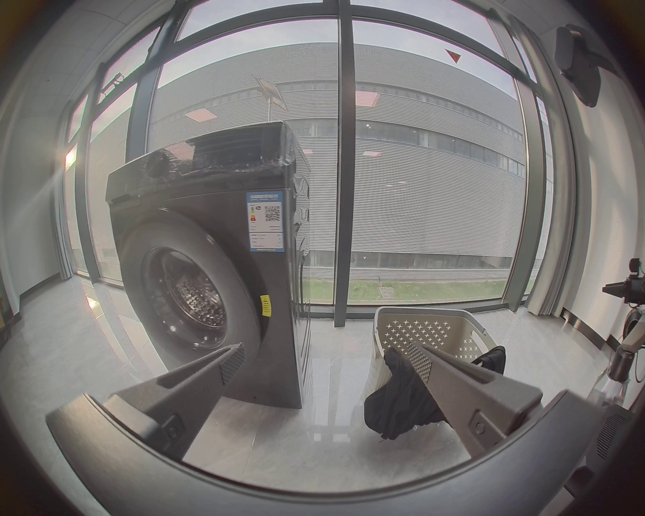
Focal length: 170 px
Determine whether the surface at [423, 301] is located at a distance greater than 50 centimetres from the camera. Yes.
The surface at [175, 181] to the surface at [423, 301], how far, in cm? 135.8 centimetres.
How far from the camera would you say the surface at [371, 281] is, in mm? 1047 millimetres.
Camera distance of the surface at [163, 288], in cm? 42.6 centimetres.
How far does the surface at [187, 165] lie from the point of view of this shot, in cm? 25.9 centimetres.
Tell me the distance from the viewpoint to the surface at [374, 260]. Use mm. 1006 millimetres.
